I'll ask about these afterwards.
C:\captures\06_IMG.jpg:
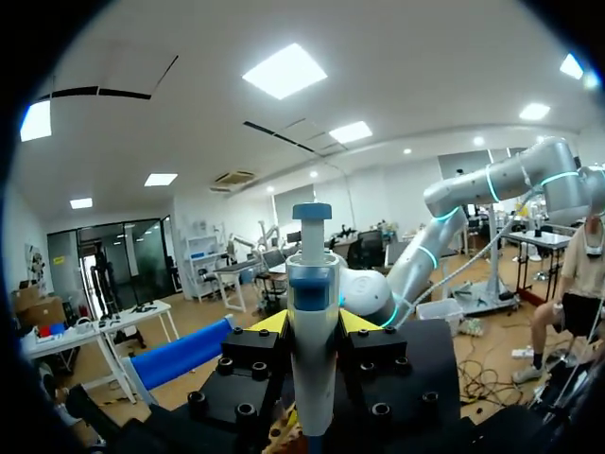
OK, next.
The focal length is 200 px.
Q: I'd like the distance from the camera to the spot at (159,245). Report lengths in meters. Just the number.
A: 4.67
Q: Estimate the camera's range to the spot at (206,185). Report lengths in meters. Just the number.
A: 4.20
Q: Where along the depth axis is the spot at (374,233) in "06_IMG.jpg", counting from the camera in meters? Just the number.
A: 3.38
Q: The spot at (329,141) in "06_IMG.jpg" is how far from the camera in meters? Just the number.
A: 3.25
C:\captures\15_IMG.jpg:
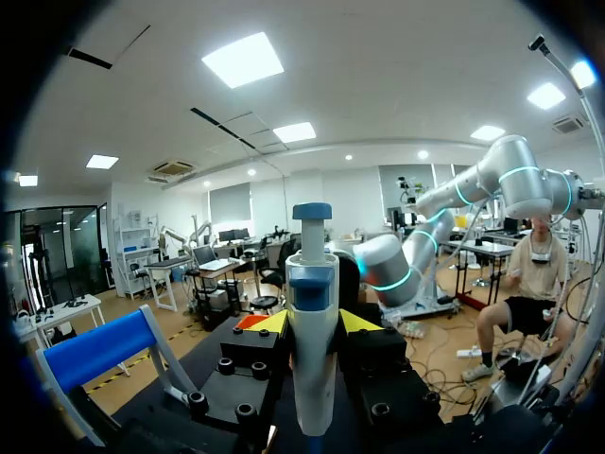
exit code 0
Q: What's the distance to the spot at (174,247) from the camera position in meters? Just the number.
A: 4.48
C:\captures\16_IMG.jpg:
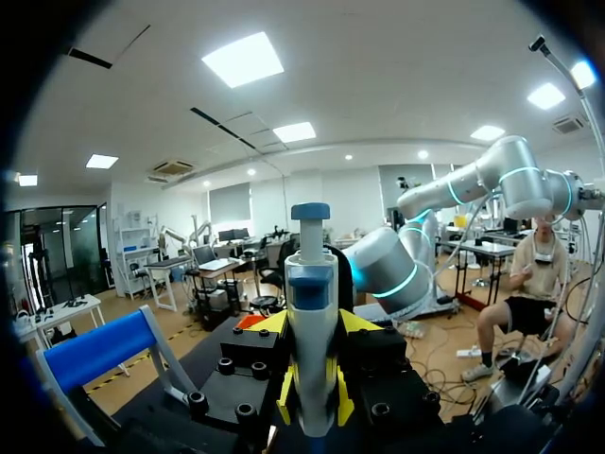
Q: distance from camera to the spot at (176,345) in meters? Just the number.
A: 1.57
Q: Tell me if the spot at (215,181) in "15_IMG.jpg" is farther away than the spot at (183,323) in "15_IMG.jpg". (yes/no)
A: Yes
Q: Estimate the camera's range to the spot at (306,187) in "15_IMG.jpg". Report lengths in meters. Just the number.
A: 5.23
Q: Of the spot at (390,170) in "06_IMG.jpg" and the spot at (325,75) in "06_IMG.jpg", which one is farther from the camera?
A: spot at (390,170) in "06_IMG.jpg"
